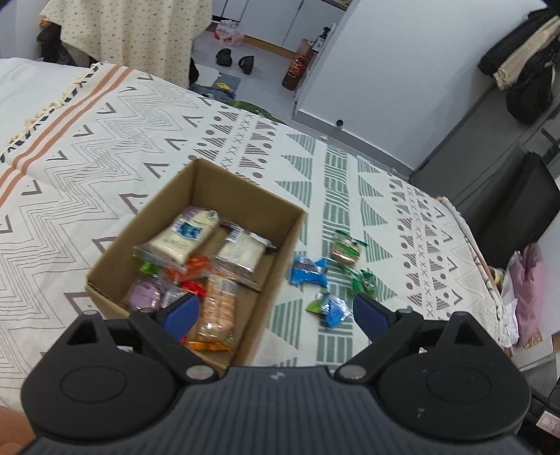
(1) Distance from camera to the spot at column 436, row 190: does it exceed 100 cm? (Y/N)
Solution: Y
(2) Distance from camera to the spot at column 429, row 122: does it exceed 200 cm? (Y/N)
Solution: N
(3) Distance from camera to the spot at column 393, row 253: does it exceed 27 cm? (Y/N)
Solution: Y
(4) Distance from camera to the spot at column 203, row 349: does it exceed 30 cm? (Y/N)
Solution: N
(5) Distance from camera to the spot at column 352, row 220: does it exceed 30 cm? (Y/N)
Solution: Y
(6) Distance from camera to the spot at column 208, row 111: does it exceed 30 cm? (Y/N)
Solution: Y
